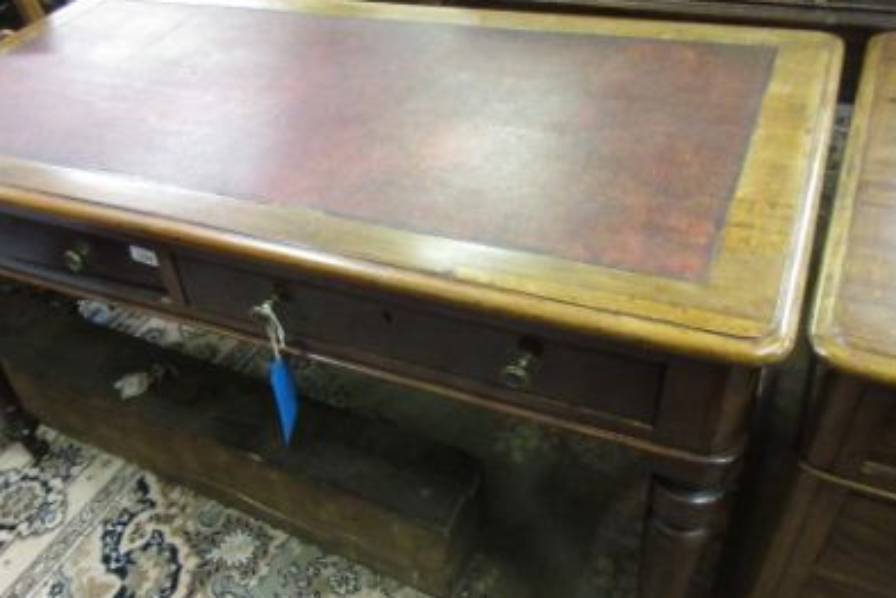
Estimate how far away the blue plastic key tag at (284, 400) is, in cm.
87.8
